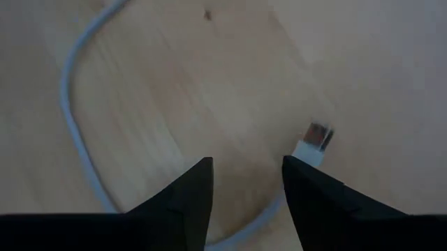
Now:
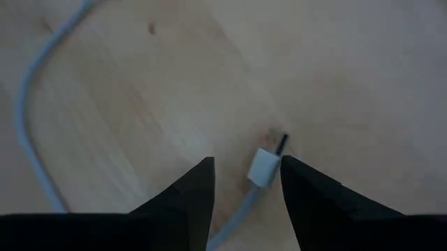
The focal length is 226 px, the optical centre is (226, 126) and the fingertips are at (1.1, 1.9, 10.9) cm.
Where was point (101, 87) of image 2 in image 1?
[151, 66]
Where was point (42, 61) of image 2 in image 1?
[92, 34]
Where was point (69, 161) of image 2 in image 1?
[111, 136]
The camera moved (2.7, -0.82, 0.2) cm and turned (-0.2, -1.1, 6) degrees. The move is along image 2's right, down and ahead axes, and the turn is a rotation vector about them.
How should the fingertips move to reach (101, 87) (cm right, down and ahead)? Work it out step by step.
Same point in image 1: (151, 66)
Lens distortion: small
Without the rotation = (151, 66) rotated by (0.2, 1.1, -6) degrees = (150, 73)
Disparity in x = 150 − 101 = 49 px
Pixels from centre = 150 − 226 = -76 px
Depth = (focal length × move right − pixels from centre × move ahead) / disparity = (226 × 2.7 − (-76) × 0.2) / 49 = (610.2 − (-15.2)) / 49 = 625.4 / 49 = 12.8 cm
Right of the camera = (x − centre x) × depth / focal length = (101 − 226) × 12.8 / 226 = -7.1 cm
Down from the camera = (y − centre y) × depth / focal length = (87 − 126) × 12.8 / 226 = -2.2 cm
From the fingertips = (right, down, depth) − fingertips = (-7.1, -2.2, 12.8) − (1.1, 1.9, 10.9) = (-8.2, -4.1, 1.9) cm
Between the fingers? no
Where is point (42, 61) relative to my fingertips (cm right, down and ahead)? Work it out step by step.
Same point in image 1: (92, 34)
Lens distortion: small
Without the rotation = (92, 34) rotated by (0.2, 1.1, -6) degrees = (89, 48)
Disparity in x = 89 − 42 = 47 px
Pixels from centre = 89 − 226 = -137 px
Depth = (focal length × move right − pixels from centre × move ahead) / disparity = (226 × 2.7 − (-137) × 0.2) / 47 = (610.2 − (-27.4)) / 47 = 637.6 / 47 = 13.6 cm
Right of the camera ≈ -11.3 cm
Down from the camera ≈ -4.0 cm
From the fingertips = (right, down, depth) − fingertips = (-11.3, -4.0, 13.6) − (1.1, 1.9, 10.9) = (-12.4, -5.9, 2.7) cm
Between the fingers? no
